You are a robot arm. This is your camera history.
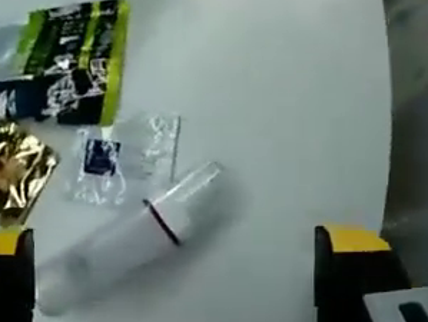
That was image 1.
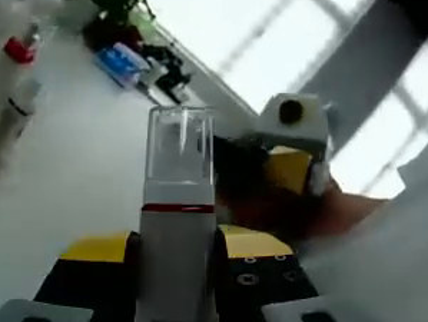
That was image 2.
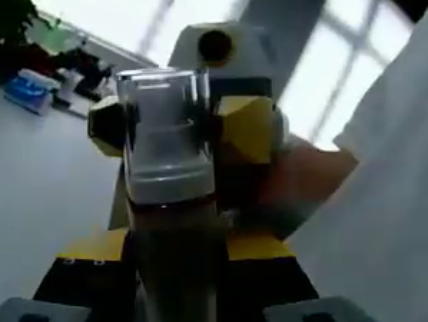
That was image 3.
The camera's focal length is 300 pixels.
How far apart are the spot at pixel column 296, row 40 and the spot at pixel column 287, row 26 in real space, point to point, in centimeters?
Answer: 15.2 cm.
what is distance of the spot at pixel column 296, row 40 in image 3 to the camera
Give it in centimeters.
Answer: 235.1 cm.
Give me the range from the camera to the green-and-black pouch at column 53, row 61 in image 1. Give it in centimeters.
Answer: 19.5 cm.
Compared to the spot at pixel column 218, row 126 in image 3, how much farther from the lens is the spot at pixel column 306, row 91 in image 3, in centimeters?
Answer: 245.8 cm.
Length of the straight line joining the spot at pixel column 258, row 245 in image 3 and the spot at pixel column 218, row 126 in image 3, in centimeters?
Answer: 4.4 cm.
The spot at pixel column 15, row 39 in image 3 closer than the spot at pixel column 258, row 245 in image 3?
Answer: No.
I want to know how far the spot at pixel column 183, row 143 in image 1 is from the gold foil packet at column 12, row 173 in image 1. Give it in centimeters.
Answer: 11.6 cm.
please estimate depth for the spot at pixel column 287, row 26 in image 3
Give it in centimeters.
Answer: 228.4 cm.
